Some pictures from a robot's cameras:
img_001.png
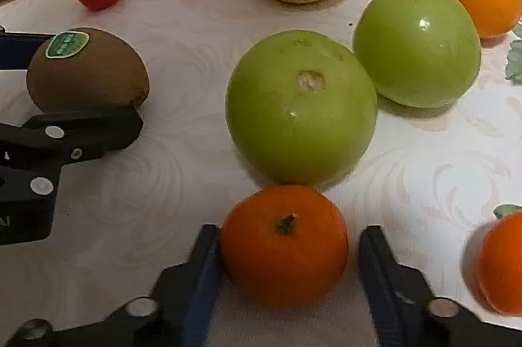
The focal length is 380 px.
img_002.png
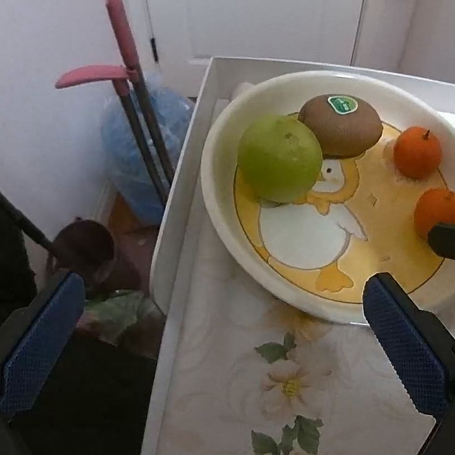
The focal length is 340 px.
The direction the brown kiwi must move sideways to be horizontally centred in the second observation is left.
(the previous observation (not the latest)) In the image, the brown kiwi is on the left.
